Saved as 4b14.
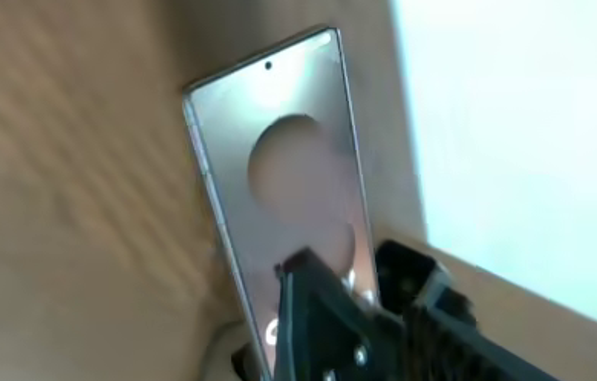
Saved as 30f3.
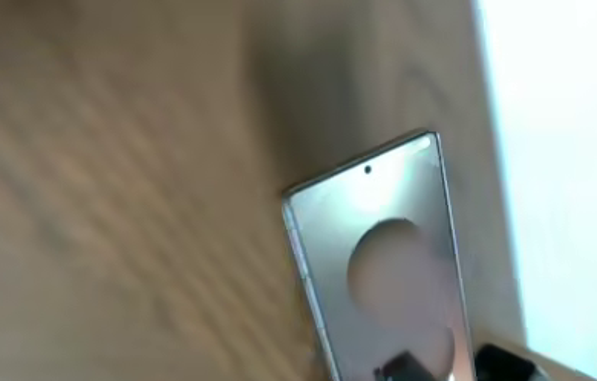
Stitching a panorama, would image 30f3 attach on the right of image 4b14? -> No
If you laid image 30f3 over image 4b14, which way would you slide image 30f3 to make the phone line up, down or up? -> Up
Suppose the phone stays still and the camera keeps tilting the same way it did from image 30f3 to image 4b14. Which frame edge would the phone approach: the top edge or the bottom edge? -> The top edge
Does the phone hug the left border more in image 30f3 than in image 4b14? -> No
